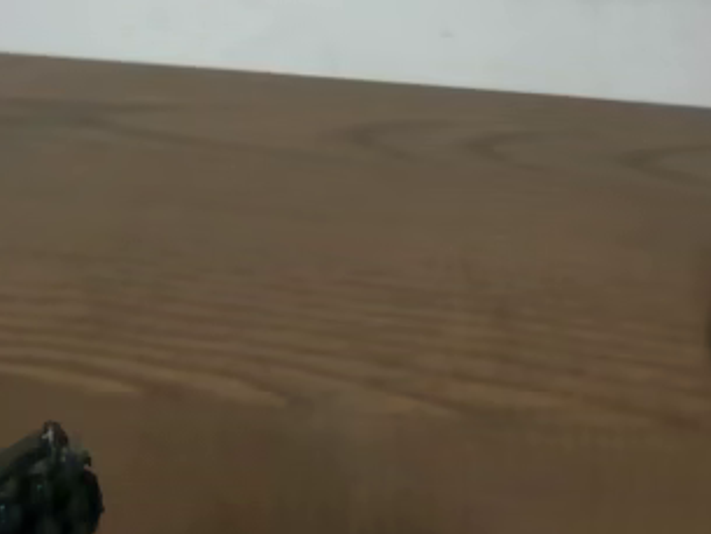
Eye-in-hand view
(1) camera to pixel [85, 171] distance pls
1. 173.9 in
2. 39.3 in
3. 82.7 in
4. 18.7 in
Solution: 4. 18.7 in
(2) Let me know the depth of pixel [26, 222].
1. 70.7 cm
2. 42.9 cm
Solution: 2. 42.9 cm
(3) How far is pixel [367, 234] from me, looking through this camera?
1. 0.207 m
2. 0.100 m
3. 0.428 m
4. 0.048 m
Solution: 3. 0.428 m
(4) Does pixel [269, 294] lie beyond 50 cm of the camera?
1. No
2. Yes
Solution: 1. No
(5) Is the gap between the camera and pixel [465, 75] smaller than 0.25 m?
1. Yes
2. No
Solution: 2. No
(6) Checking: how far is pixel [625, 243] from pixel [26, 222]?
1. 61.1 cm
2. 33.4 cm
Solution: 2. 33.4 cm
